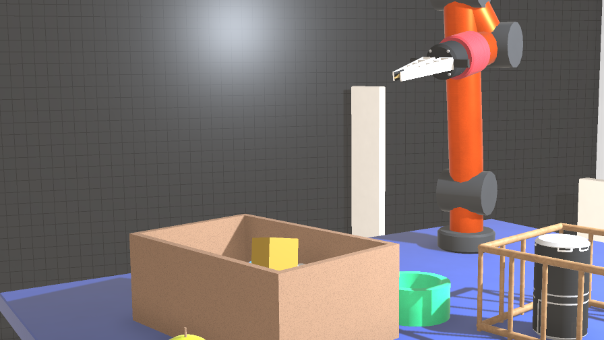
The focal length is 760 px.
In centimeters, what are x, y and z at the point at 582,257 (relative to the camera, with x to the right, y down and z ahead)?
(34.0, 10.6, 92.4)

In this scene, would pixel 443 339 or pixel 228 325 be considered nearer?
pixel 228 325

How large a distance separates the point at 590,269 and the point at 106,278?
0.76m

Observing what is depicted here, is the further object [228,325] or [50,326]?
[50,326]

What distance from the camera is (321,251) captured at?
1.03 metres

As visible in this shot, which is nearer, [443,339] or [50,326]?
[443,339]

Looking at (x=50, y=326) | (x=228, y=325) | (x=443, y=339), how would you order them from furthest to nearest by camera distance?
(x=50, y=326) > (x=443, y=339) > (x=228, y=325)

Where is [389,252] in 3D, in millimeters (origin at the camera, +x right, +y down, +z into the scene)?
(107, 101, 930)

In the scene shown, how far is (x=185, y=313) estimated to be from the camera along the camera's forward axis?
940 mm

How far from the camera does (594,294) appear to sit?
1131 millimetres

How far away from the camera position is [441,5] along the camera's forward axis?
4.419ft

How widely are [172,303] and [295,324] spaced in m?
0.20

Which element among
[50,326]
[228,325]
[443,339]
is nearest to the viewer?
[228,325]

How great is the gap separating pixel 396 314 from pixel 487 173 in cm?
52.3

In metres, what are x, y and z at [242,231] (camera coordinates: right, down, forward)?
(-0.090, 0.092, 1.143)

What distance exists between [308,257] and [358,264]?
0.17 metres

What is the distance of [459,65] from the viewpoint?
4.028 feet

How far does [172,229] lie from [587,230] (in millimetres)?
577

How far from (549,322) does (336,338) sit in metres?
0.27

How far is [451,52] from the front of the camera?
1240 mm

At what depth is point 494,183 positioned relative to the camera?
55.96 inches

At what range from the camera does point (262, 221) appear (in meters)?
1.11

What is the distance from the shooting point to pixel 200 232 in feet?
3.58
